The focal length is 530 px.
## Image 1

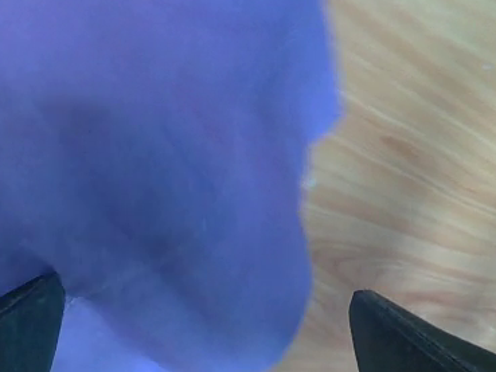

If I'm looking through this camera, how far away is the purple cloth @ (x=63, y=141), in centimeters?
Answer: Depth: 14.2 cm.
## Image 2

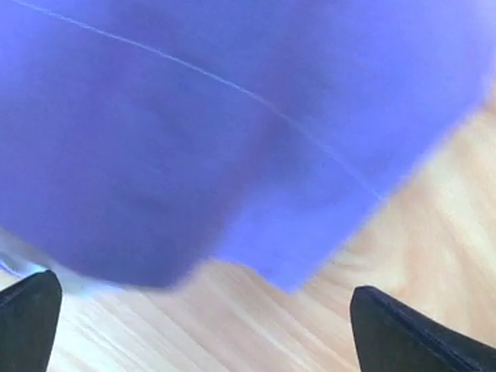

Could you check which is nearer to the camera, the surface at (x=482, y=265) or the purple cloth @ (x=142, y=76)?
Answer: Should be the purple cloth @ (x=142, y=76).
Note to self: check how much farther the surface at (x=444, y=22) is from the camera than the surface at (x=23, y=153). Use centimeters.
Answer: by 3.2 cm
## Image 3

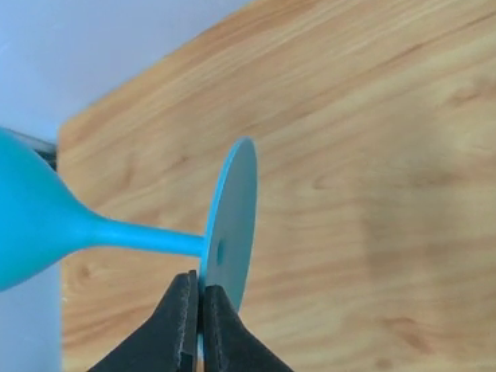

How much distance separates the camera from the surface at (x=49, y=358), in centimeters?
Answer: The camera is 47.2 cm from the surface at (x=49, y=358).
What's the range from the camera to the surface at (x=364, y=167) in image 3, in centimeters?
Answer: Somewhere near 29.8 cm.
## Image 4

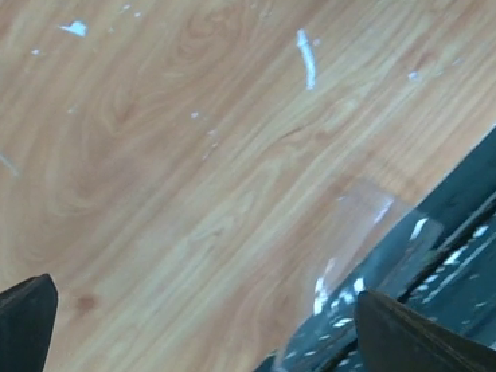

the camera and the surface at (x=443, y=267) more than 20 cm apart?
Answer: yes
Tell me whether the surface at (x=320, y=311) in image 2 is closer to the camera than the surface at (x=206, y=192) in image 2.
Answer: no
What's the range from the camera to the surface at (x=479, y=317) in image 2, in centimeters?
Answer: 25.1 cm from the camera.
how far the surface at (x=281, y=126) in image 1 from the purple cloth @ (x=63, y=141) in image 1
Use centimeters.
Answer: Close to 8.8 cm.
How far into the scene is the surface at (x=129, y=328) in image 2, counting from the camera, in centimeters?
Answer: 19.6 cm.
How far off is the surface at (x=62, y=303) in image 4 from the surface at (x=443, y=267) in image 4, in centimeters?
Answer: Just about 24.9 cm.
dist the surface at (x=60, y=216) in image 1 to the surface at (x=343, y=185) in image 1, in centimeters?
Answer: Straight line: 15.6 cm.
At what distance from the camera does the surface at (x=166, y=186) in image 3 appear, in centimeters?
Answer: Somewhere near 38.9 cm.
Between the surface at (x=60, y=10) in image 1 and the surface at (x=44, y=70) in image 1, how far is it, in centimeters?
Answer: Roughly 1.6 cm.
